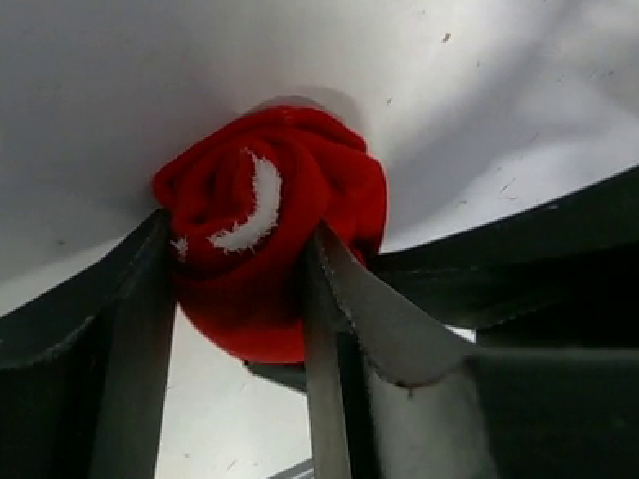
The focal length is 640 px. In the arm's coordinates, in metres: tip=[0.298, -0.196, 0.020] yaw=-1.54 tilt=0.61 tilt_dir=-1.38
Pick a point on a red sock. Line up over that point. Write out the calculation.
Red sock: at (252, 190)
Spot straight below the gripper: (240, 225)
Offset right in the picture ≈ -0.001 m
Offset up in the picture ≈ 0.019 m
Picture right, in the arm's axes = (cos(yaw), sin(yaw)) = (cos(-1.54), sin(-1.54)) = (0.031, -1.000)
Picture up, in the arm's axes = (-sin(yaw), cos(yaw)) = (1.000, 0.031)
Move = offset right · picture right + offset up · picture up = -0.001 · (0.031, -1.000) + 0.019 · (1.000, 0.031) = (0.019, 0.002) m
New position = tip + move = (0.298, -0.196) + (0.019, 0.002) = (0.317, -0.194) m
Distance to move = √(0.019² + 0.002²) = 0.019 m
Lined up before moving (within 0.02 m)? 0.019 < 0.02, so yes
